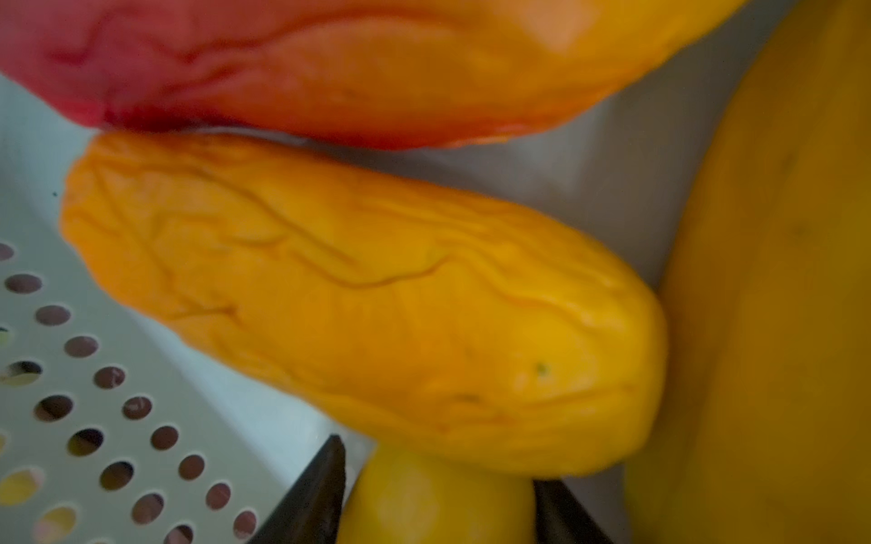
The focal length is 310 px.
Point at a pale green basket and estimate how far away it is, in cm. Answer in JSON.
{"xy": [119, 377], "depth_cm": 11.4}
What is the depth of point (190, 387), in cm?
12.7
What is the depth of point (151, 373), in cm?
12.1
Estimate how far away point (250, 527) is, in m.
0.122
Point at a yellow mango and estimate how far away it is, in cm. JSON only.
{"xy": [434, 499], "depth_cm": 6.1}
